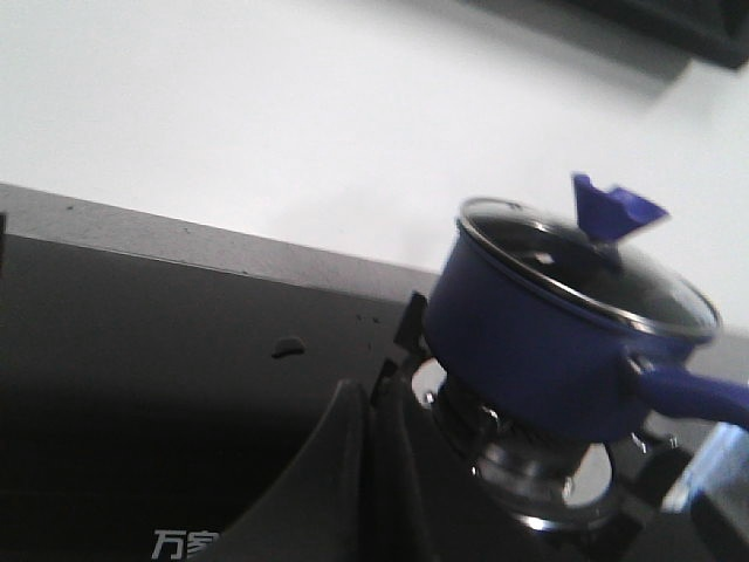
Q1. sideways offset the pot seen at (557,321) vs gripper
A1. right by 9.8 centimeters

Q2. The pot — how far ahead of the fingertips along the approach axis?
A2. 17.3 centimeters

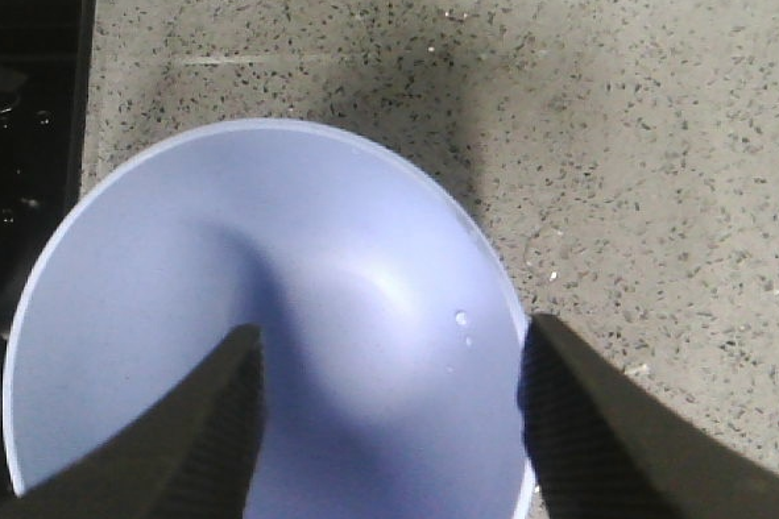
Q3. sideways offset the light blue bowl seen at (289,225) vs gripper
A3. left by 3.6 centimeters

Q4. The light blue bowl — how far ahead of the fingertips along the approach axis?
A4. 10.5 centimeters

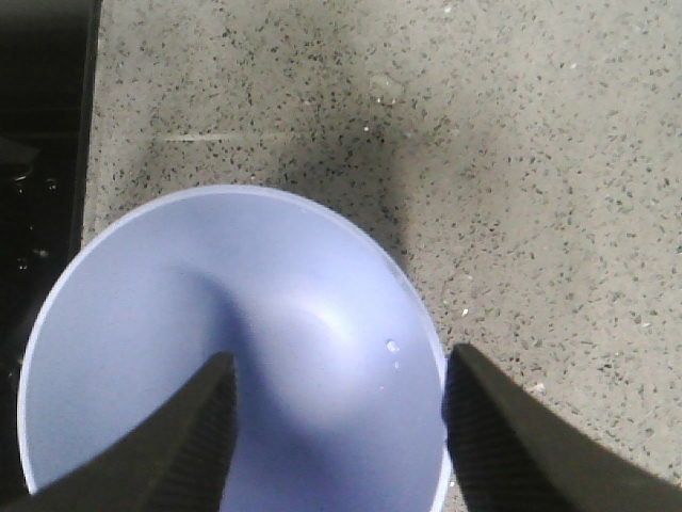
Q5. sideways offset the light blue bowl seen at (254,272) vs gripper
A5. left by 3.8 centimeters

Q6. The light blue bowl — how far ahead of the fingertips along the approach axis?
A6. 10.5 centimeters

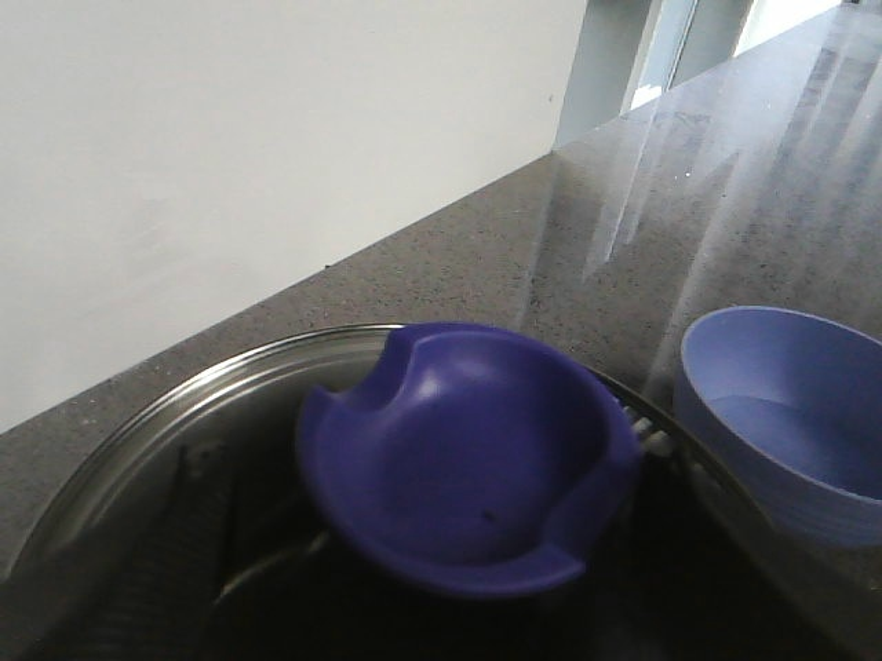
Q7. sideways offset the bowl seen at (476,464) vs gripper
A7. right by 0.7 centimeters

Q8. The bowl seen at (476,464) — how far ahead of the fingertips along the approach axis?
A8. 1.2 centimeters

